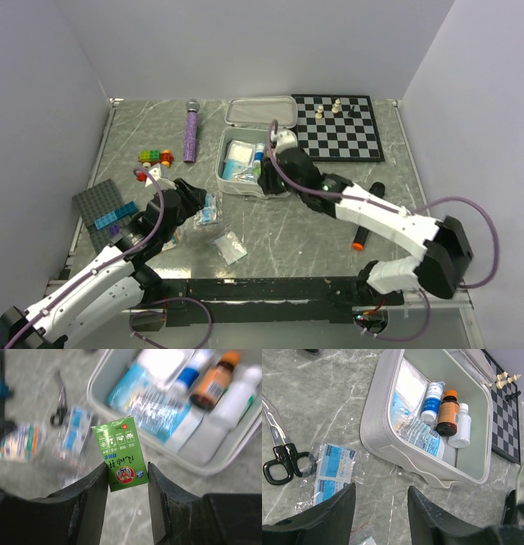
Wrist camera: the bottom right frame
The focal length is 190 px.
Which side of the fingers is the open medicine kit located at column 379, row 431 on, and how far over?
0.3 in to the left

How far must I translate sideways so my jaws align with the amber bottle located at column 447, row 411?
4.8 in to the right

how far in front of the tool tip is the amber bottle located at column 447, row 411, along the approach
9.9 in

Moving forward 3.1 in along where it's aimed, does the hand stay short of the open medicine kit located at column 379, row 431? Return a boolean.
True

